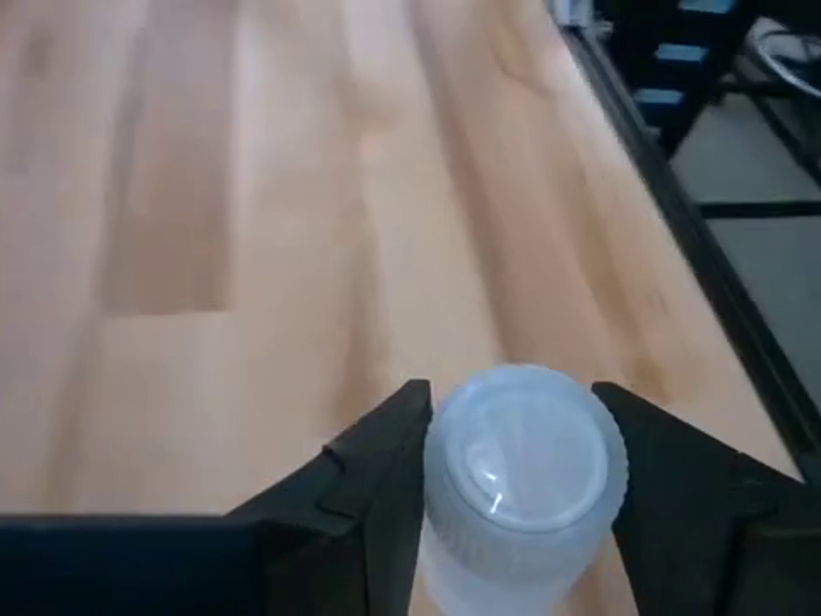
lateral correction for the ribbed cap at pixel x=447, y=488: left
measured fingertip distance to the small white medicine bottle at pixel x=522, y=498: 2.6 centimetres
